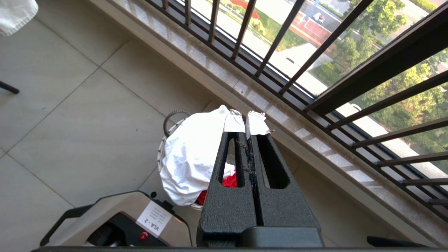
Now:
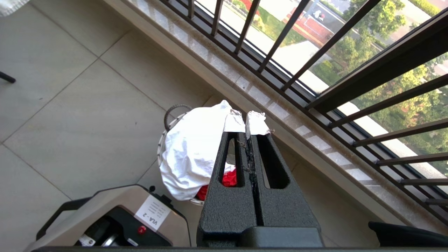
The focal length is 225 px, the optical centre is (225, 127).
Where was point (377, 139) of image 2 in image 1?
[377, 140]
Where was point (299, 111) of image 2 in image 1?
[298, 114]
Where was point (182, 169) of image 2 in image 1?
[181, 174]
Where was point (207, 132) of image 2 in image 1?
[206, 137]
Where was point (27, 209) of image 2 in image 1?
[31, 217]
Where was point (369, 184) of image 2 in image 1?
[370, 185]
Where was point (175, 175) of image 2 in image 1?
[175, 180]
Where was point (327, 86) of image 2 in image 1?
[325, 87]
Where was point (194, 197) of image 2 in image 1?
[194, 202]
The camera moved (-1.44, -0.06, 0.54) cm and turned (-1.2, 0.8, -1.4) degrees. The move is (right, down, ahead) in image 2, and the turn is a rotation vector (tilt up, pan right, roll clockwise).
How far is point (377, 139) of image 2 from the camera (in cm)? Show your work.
Same point in image 1: (377, 140)
Lens distortion: small
With the camera's turn undone = (377, 140) rotated by (1.2, -0.8, 1.4) degrees = (372, 139)
Disparity in x = 372 - 377 = -5 px, too small to triangulate
Estimated depth ≈ 74.9 cm
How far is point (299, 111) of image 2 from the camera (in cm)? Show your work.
Same point in image 1: (298, 114)
Lens distortion: small
With the camera's turn undone = (298, 114) rotated by (1.2, -0.8, 1.4) degrees = (295, 111)
Disparity in x = 295 - 299 = -4 px, too small to triangulate
Estimated depth ≈ 85.1 cm
